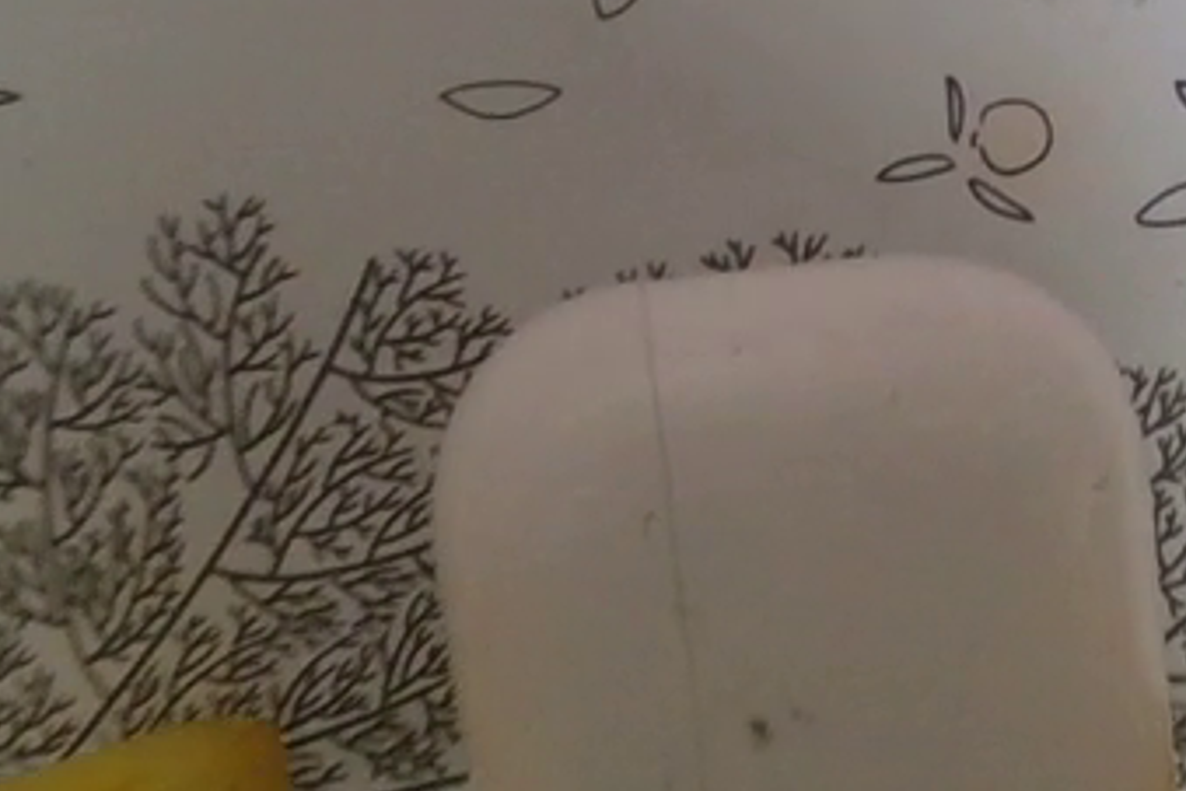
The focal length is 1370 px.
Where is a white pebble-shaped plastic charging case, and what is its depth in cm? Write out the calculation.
Position in the image: (795, 551)
Opposite edges: (462, 729), (1159, 670)
Apparent size = sqrt((1159 - 462)^2 + (729 - 670)^2) = 699 px
Actual size: about 4.2 cm
Distance from the camera = focal length * actual size / apparent size = 1370 * 4.2 / 699 = 8.2 cm
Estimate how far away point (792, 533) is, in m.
0.077
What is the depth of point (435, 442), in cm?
9.6
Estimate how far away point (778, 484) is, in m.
0.077
